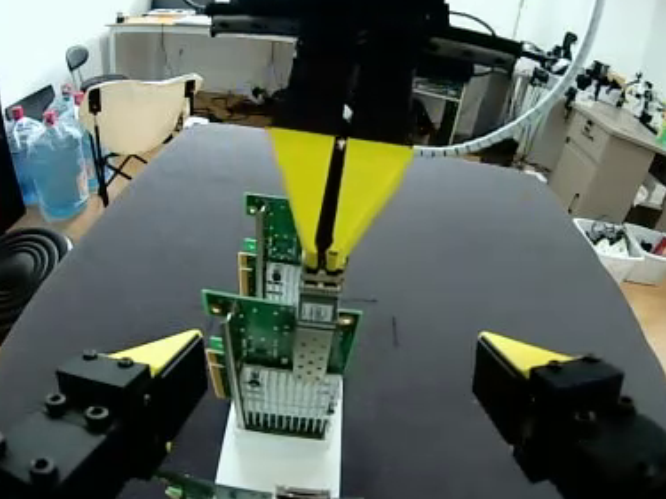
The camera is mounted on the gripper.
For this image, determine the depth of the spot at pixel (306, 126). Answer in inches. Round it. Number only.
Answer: 5
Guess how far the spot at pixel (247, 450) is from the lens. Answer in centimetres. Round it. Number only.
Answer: 22
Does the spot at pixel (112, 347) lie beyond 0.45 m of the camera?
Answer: nope
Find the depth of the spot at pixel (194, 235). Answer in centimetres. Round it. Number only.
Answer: 39
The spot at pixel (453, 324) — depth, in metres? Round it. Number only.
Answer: 0.35
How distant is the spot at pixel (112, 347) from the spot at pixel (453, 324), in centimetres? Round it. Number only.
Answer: 31
